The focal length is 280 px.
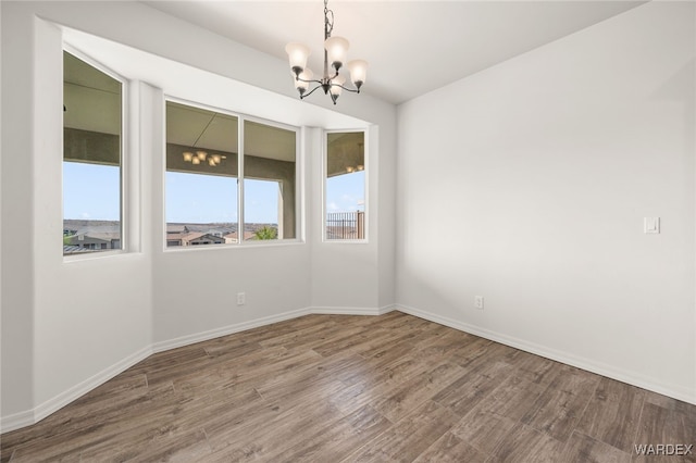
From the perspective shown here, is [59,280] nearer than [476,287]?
Yes

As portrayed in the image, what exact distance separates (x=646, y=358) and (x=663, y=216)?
1.05 meters

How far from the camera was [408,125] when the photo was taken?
12.4 ft

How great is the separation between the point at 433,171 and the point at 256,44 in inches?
91.1

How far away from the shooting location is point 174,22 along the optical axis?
2.27m

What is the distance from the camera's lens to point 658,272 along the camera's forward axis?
2055 millimetres

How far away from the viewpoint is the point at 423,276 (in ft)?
11.9

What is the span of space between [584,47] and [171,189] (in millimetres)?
3988

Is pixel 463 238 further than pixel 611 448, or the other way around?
pixel 463 238

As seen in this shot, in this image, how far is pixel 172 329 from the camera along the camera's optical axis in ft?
9.12

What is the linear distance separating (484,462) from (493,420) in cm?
37

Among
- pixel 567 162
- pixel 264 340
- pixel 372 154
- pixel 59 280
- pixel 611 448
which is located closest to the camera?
pixel 611 448

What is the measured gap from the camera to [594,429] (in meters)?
1.67

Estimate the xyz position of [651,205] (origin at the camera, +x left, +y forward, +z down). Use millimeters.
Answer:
(-2207, 2062, -186)

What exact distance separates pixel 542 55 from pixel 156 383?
427 centimetres

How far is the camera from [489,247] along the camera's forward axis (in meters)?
2.99

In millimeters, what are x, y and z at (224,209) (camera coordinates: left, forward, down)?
(1417, 3262, -256)

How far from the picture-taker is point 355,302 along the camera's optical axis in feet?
12.4

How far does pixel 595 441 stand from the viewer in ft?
5.19

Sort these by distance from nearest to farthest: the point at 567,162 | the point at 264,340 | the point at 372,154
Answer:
1. the point at 567,162
2. the point at 264,340
3. the point at 372,154

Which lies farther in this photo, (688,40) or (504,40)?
(504,40)

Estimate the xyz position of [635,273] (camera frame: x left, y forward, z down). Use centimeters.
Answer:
(-217, 214, 32)

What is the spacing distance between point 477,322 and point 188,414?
9.03ft
